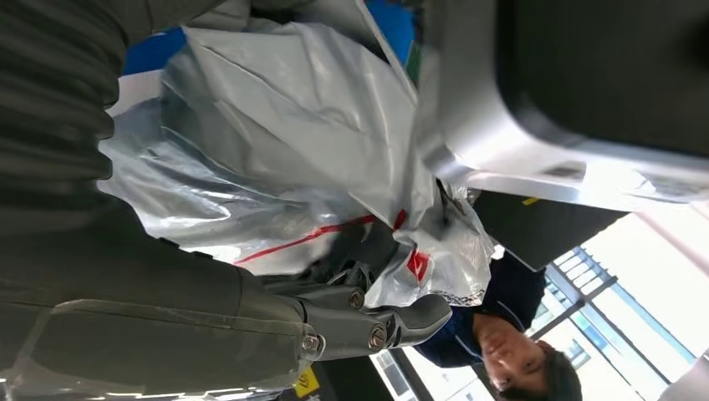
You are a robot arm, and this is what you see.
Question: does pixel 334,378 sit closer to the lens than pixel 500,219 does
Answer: Yep.

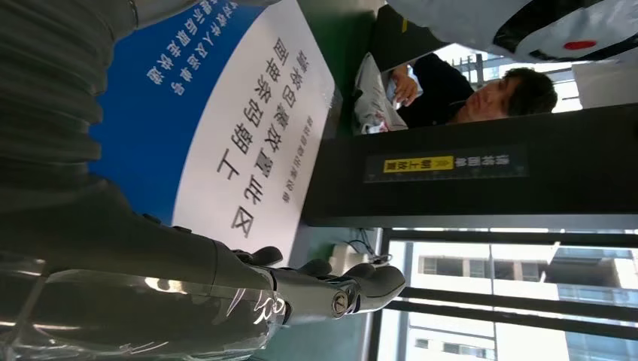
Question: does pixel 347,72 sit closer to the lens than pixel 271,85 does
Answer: Nope.

